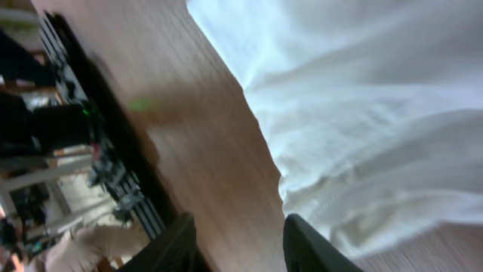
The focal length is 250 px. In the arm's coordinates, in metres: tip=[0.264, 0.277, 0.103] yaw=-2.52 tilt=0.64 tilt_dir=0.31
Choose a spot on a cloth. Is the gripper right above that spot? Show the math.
Cloth: pixel (358, 71)
Going straight down, the gripper lands at: (326, 152)
Gap right in the picture ≈ 0.015 m
Gap up in the picture ≈ 0.059 m
Picture right, in the arm's axes = (cos(yaw), sin(yaw)) = (cos(-2.52), sin(-2.52)) = (-0.813, -0.582)
Picture up, in the arm's axes = (-sin(yaw), cos(yaw)) = (0.582, -0.813)
Move = gap right × picture right + gap up × picture up = 0.015 × (-0.813, -0.582) + 0.059 × (0.582, -0.813) = (0.022, -0.057) m
Target = tip + move = (0.264, 0.277) + (0.022, -0.057) = (0.286, 0.220) m
Length of the move = √(0.022² + (-0.057)²) = 0.061 m
Lined up (within 0.02 m)? 0.061 ≥ 0.02, so no
